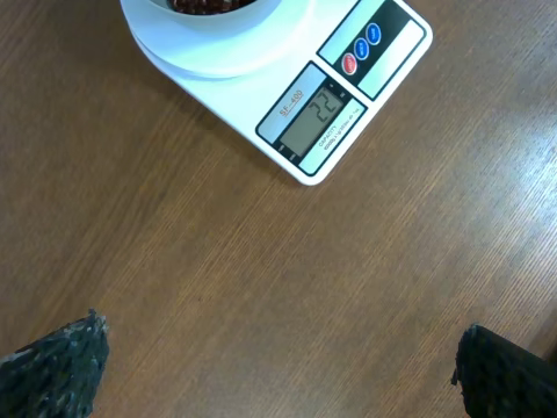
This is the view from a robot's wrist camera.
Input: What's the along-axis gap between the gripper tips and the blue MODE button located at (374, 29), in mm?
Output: 240 mm
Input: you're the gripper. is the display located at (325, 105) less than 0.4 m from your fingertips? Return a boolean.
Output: true
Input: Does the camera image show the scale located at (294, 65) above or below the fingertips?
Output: above
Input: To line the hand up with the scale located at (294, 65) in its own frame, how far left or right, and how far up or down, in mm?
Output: right by 5 mm, up by 46 mm
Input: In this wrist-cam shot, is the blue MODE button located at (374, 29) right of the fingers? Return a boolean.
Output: true
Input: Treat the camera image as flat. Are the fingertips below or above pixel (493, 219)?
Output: below
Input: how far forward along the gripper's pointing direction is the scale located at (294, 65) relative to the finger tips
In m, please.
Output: 0.22 m
